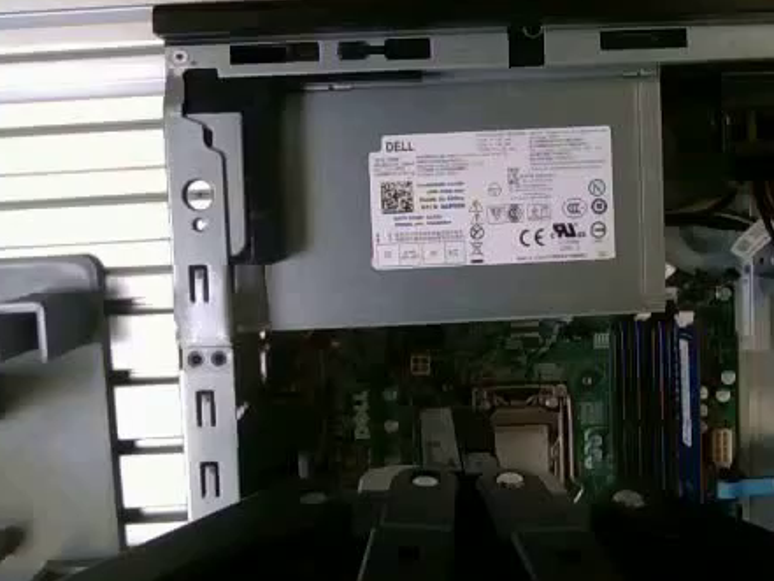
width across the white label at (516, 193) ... 4.2 centimetres
